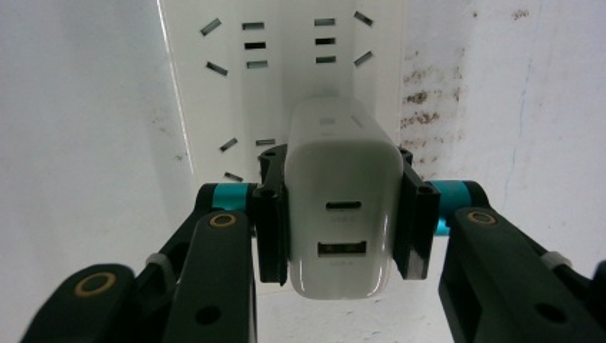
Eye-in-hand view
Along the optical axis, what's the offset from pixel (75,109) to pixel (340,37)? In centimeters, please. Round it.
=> -2 centimetres.
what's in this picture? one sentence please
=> a black gripper with teal parts is holding a white usb charger with two ports, in front of a white power strip with several slotted outlets.
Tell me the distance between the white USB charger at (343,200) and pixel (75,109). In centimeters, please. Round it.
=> 13 centimetres.
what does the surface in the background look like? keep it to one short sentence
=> it's a whitish surface with some dark brown specks and marks on it.
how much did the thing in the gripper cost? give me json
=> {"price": null, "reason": "can't tell the price from a photo"}
